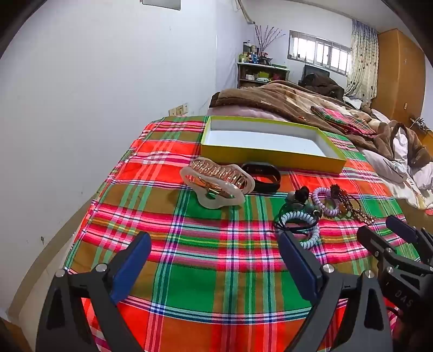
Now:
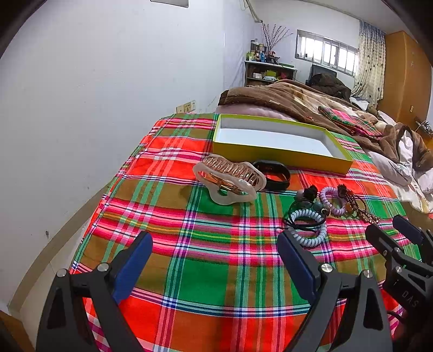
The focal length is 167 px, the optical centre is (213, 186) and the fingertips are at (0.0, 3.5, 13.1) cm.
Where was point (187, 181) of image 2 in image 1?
[175, 185]
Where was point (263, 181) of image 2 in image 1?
[252, 183]
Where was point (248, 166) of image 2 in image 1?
[236, 168]
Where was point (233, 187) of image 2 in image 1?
[222, 190]
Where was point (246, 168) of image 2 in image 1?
[234, 170]
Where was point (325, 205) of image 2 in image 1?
[317, 206]
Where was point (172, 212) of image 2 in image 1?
[159, 217]
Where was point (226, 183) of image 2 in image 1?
[215, 186]
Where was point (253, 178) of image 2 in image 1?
[241, 181]
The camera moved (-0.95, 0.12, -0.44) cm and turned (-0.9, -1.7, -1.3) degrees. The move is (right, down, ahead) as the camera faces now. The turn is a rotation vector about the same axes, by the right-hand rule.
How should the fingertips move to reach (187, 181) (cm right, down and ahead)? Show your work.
Same point in image 1: (175, 185)
Lens distortion: small
Without the rotation = (175, 185) rotated by (0.9, 1.7, 1.3) degrees = (180, 182)
Shift in x = 180 - 187 = -7 px, too small to triangulate
Depth by eye ~ 23.9 cm
Right of the camera = (x - centre x) * depth / focal length = (187 - 213) * 23.9 / 167 = -3.7 cm
Down from the camera = (y - centre y) * depth / focal length = (181 - 186) * 23.9 / 167 = -0.7 cm
Offset = (right, down, depth) - fingertips = (-3.7, -0.7, 23.9) - (0.0, 3.5, 13.1) = (-3.7, -4.2, 10.8) cm
Would closing now pinch that exact spot? no
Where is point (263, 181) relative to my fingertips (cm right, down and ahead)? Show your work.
Same point in image 1: (252, 183)
Lens distortion: small
Without the rotation = (252, 183) rotated by (0.9, 1.7, 1.3) degrees = (257, 181)
Shift in x = 257 - 263 = -6 px, too small to triangulate
Depth by eye ~ 19.6 cm
Right of the camera ~ 6.1 cm
Down from the camera ~ -0.7 cm
Offset = (right, down, depth) - fingertips = (6.1, -0.7, 19.6) - (0.0, 3.5, 13.1) = (6.1, -4.2, 6.5) cm
Would closing now pinch that exact spot? no
